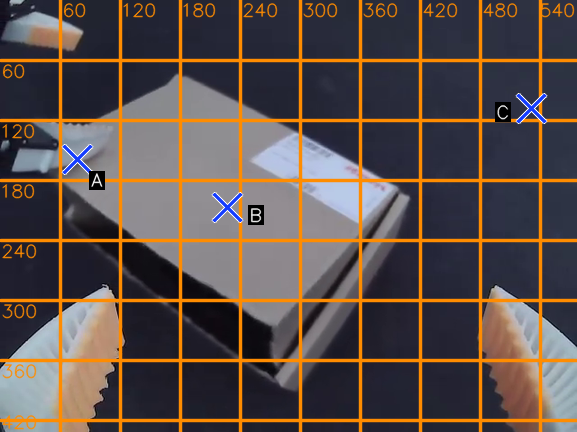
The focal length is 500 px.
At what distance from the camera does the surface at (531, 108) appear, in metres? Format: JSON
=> {"answer_m": 0.398}
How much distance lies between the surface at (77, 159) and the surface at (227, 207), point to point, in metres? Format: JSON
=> {"answer_m": 0.092}
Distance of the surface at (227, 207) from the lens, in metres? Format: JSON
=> {"answer_m": 0.255}
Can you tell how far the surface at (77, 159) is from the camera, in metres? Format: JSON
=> {"answer_m": 0.254}
